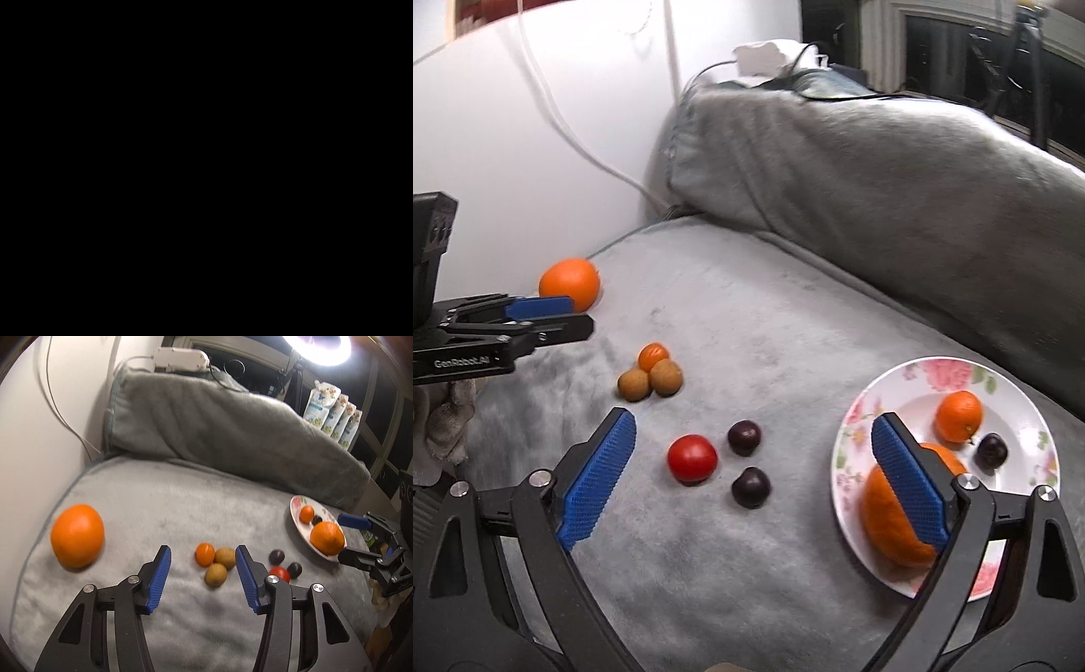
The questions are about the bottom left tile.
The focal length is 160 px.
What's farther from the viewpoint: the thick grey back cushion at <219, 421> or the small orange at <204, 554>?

thick grey back cushion

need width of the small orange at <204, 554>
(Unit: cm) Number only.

2.5

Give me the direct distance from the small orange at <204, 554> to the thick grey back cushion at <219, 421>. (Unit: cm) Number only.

24.1

